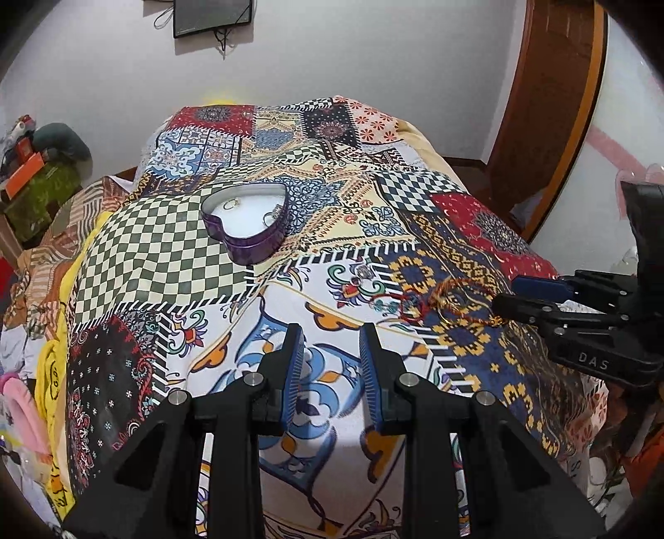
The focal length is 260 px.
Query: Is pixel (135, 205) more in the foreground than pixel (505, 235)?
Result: yes
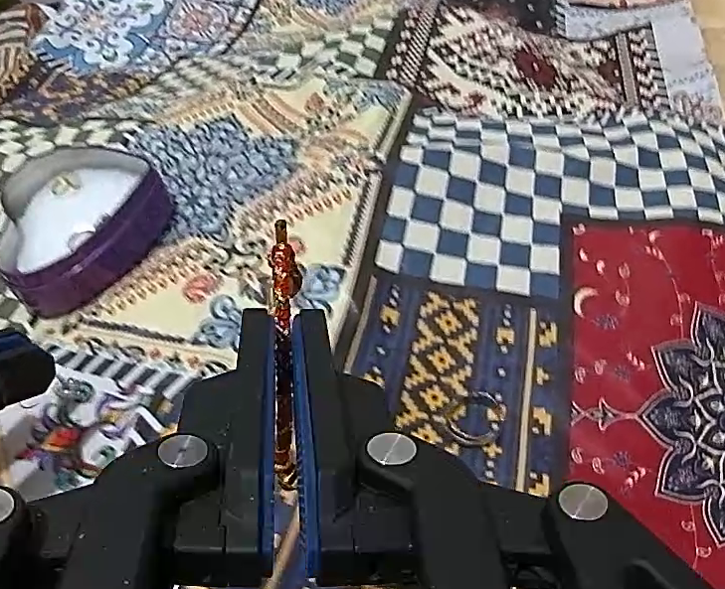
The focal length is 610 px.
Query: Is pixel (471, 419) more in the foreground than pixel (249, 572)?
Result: no
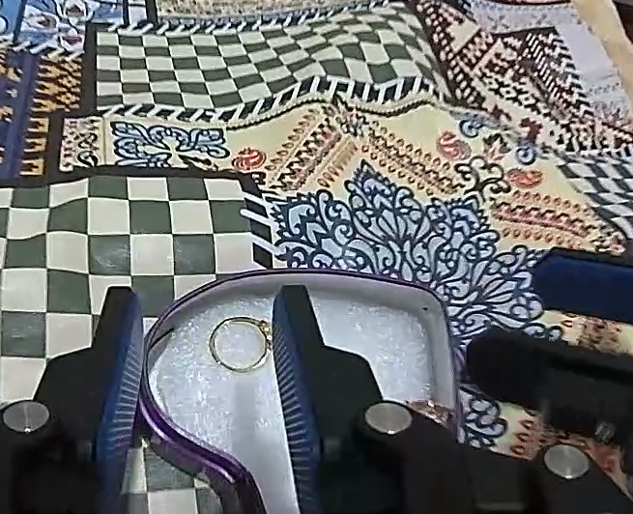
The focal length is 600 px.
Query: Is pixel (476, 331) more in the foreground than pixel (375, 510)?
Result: no
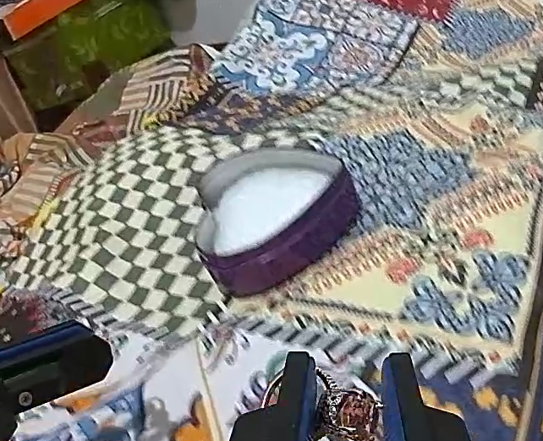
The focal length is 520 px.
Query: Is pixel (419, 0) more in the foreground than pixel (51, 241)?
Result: no
